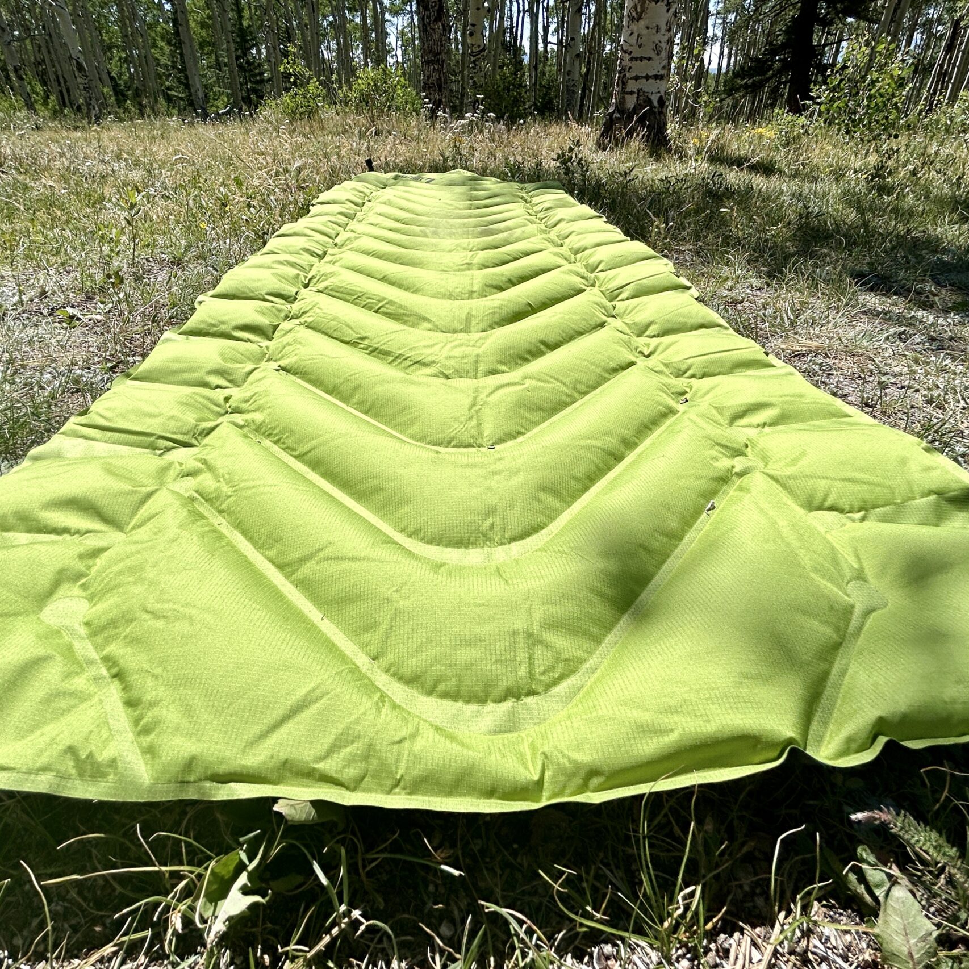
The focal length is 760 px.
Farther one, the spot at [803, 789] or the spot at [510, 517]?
spot at [510, 517]
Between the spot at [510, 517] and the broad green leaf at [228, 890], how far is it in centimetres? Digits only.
26
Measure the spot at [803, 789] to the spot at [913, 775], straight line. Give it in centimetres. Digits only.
6
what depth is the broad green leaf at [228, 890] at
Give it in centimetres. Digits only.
34
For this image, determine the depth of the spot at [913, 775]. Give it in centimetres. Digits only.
40
